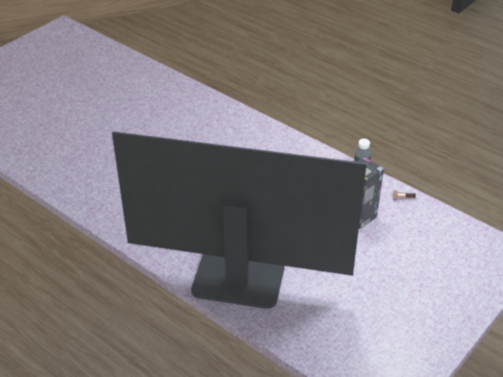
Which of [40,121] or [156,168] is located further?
[40,121]

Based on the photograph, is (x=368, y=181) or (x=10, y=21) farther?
(x=10, y=21)

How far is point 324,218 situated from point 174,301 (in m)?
1.170

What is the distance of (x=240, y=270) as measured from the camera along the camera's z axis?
203.4cm

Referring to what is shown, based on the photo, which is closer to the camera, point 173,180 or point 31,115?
point 173,180

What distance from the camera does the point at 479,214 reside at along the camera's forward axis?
3.265 m

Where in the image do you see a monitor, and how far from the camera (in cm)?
[240,212], 190.2 cm

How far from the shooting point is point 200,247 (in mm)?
2047

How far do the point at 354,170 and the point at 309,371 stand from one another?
1.578 feet

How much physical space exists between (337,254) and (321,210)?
14.7 centimetres

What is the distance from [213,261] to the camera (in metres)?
2.136

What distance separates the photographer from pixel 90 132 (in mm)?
2560

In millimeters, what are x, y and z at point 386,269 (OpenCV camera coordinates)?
(349, 211, 2127)

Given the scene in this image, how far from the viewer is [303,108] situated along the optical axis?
379.6cm

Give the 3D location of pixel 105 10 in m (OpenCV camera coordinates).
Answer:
(-0.776, -0.947, 4.367)

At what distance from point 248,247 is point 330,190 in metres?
0.288

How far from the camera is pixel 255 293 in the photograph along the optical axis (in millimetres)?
2054

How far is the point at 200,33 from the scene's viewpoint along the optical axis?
429.1 centimetres
